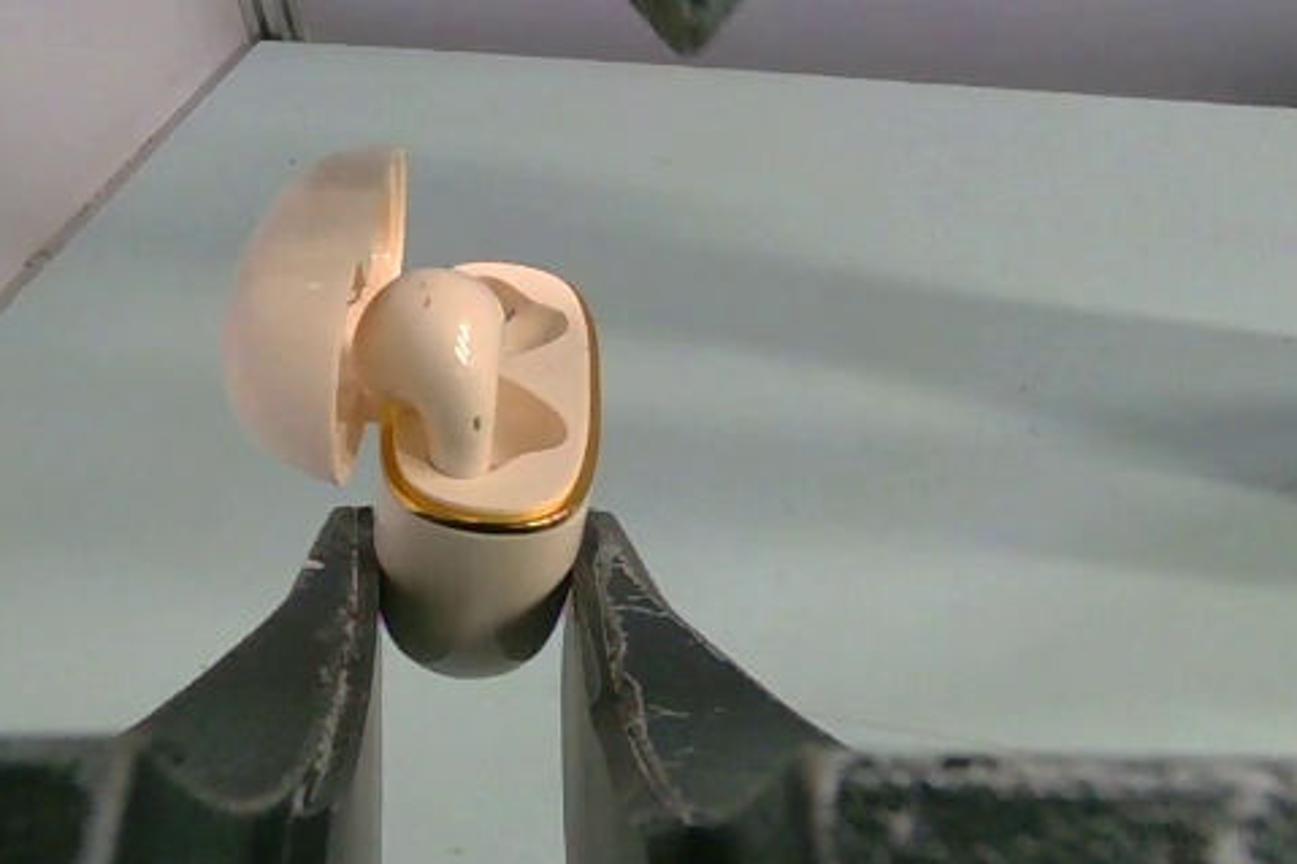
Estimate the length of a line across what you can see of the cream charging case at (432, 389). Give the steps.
Physical size ≈ 4.9 cm
Endpoints: (290, 187), (565, 579)
Size in pixels = sqrt((565 - 290)^2 + (579 - 187)^2) = 479 px
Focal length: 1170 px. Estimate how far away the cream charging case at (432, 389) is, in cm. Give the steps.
Distance from the camera = focal length * physical size / size in pixels = 1170 * 4.9 / 479 = 12.0 cm
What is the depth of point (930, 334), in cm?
53.9
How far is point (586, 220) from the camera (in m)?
0.633
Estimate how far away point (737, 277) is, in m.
0.585
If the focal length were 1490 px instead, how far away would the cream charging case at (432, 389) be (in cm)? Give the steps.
Distance from the camera = focal length * physical size / size in pixels = 1490 * 4.9 / 479 = 15.2 cm
